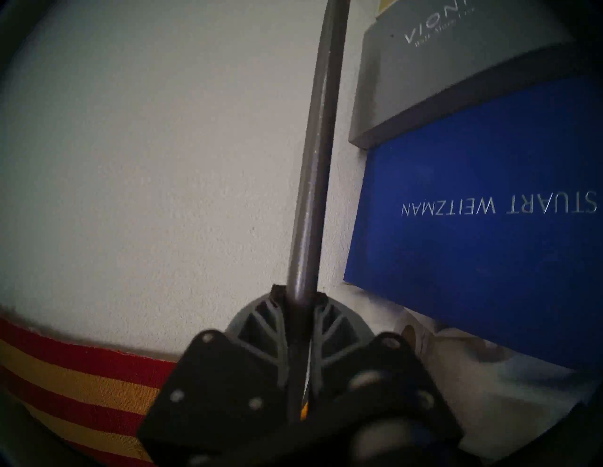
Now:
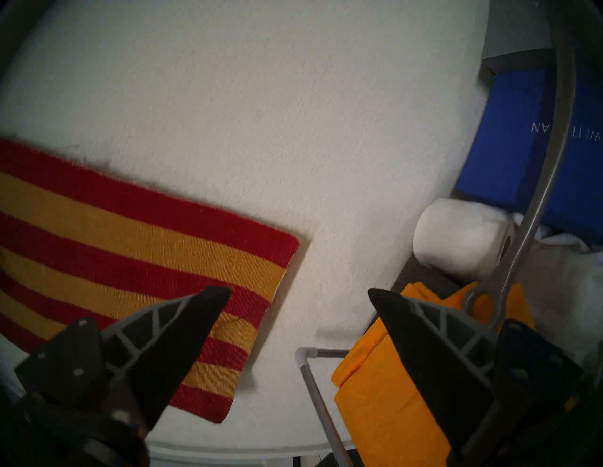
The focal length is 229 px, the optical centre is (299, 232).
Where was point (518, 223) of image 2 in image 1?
[414, 317]
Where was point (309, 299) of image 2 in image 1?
hidden
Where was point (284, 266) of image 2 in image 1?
hidden
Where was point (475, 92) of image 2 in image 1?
[357, 167]
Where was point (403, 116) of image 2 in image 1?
[277, 218]
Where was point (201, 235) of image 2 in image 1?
[95, 373]
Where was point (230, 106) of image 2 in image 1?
[93, 249]
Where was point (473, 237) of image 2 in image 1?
hidden
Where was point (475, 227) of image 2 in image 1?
hidden
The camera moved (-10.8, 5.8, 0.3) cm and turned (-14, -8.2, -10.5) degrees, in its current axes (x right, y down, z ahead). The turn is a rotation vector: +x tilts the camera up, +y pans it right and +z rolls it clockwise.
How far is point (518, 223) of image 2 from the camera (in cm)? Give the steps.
In image 1: (414, 317)
Lens distortion: too large to triangulate
Estimated depth ≈ 21.2 cm
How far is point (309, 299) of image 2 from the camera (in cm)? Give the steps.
In image 1: hidden, so can't triangulate
Estimated depth ≈ 34.4 cm
